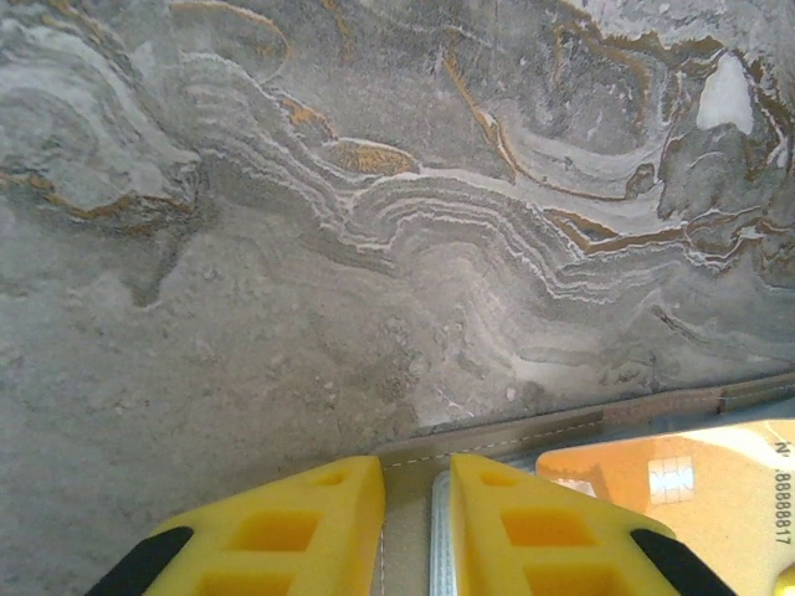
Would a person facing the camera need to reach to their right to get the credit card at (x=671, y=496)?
no
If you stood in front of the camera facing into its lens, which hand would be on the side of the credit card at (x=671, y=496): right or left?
left
